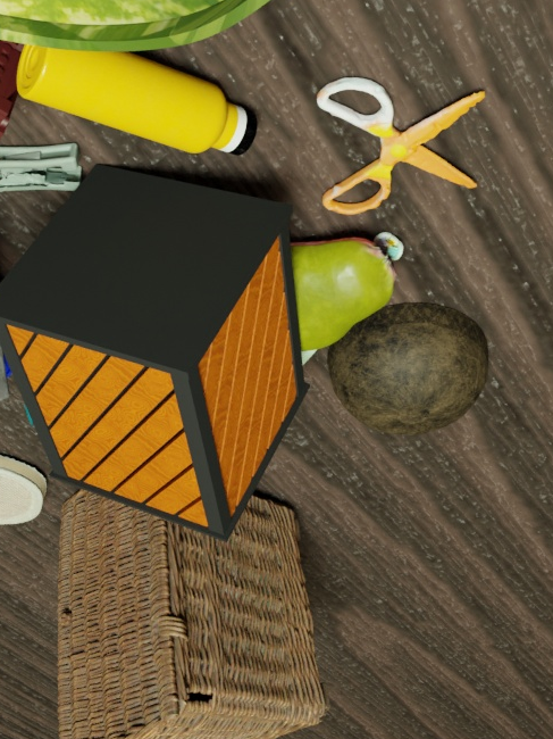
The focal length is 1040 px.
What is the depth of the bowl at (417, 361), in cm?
78.7
